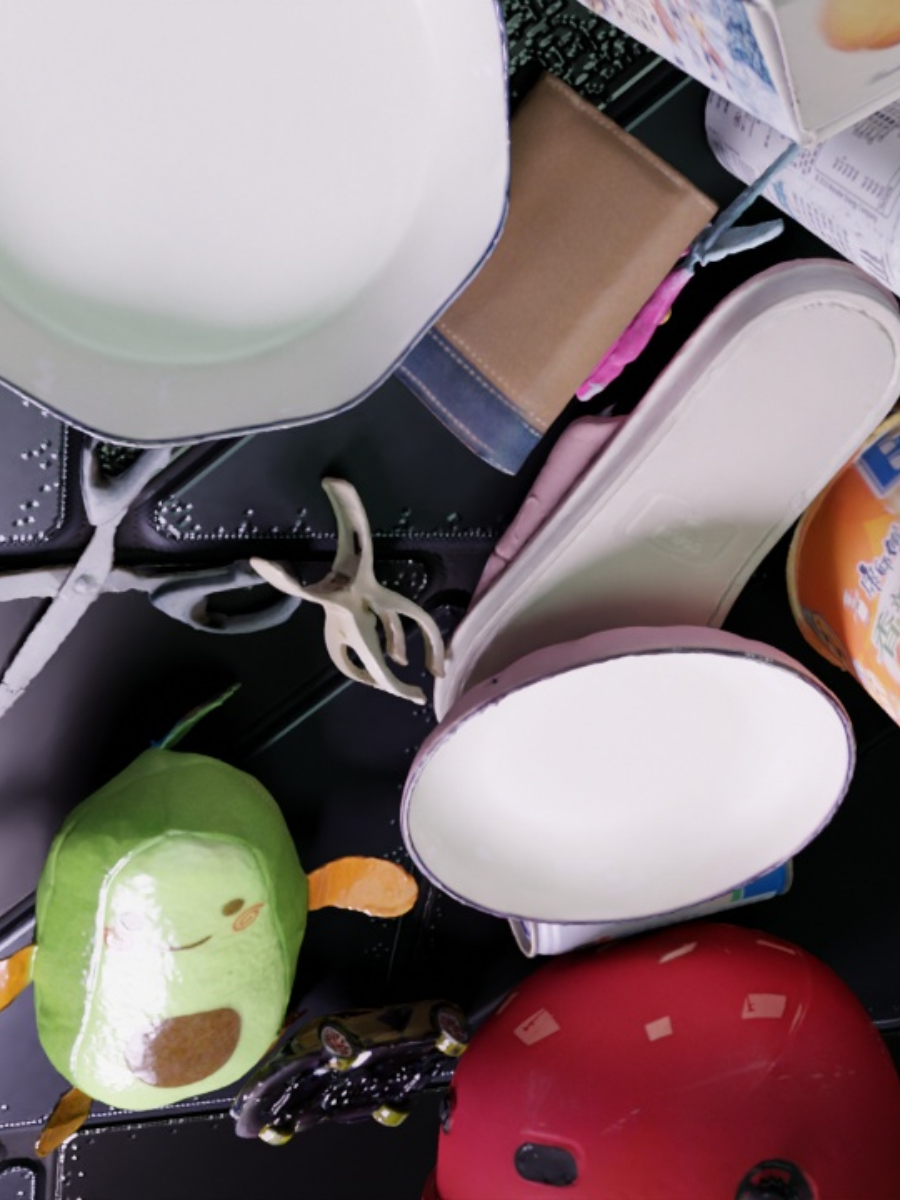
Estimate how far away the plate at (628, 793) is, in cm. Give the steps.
Edge pixels: (399, 819), (851, 730)
Actual size ≈ 19.8 cm
Size in pixels = √((851 − 399)² + (819 − 730)²) = 461 px
Focal length ≈ 1530 px
Distance = focal length × actual size ÷ size in pixels = 1530 × 19.8 ÷ 461 = 65.7 cm
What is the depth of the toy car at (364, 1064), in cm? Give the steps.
Edge pixels: (241, 1090), (462, 1055)
Actual size ≈ 11.2 cm
Size in pixels = √((462 − 241)² + (1090 − 1055)²) = 224 px
Distance = focal length × actual size ÷ size in pixels = 1530 × 11.2 ÷ 224 = 76.5 cm
